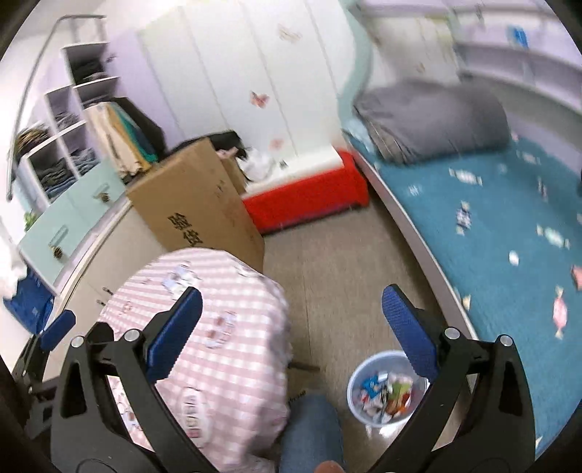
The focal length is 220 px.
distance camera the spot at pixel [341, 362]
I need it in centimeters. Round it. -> 81 centimeters
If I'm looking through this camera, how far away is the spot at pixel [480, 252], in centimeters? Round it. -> 50 centimeters
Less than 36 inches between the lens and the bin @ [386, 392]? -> Yep
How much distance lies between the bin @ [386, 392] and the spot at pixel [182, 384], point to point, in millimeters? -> 709 millimeters
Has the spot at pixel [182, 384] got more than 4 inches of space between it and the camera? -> Yep
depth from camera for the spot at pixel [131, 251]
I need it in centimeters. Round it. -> 92 centimeters
